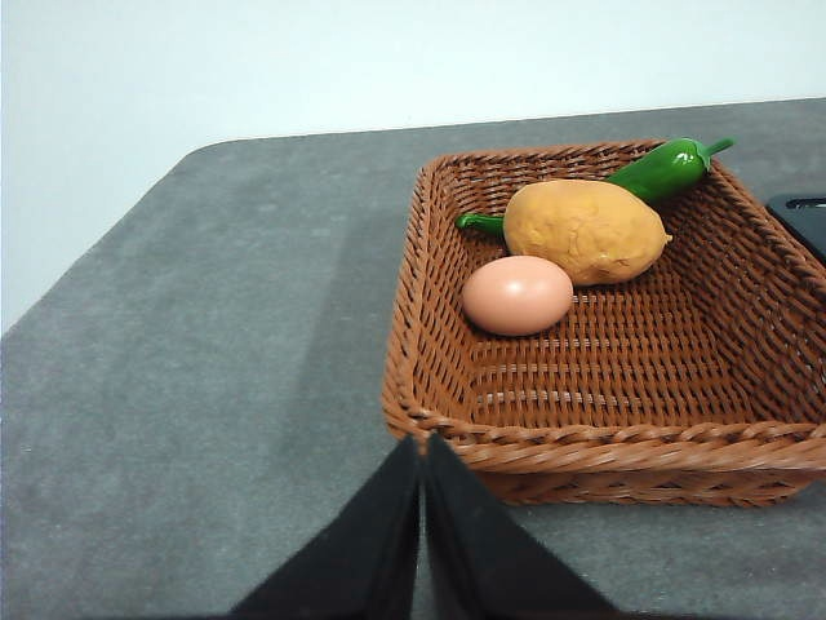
Query: Rotate the picture 90 degrees clockwise. Does the pale pink egg-shaped fruit at (x=514, y=296) end up above or below the green pepper at (x=673, y=167)?
Result: above
Query: Going left to right through the image, is the green pepper at (x=673, y=167) the first of the green pepper at (x=673, y=167) and the pale pink egg-shaped fruit at (x=514, y=296) you would count?
Result: no
Query: Is a rightward sweep from the image centre the one that risks meeting the wicker basket at (x=675, y=390)?
Result: yes
Query: If the photo is trimmed a little at a time from the bottom, which of the pale pink egg-shaped fruit at (x=514, y=296) or the green pepper at (x=673, y=167) gets cut off first?
Result: the pale pink egg-shaped fruit
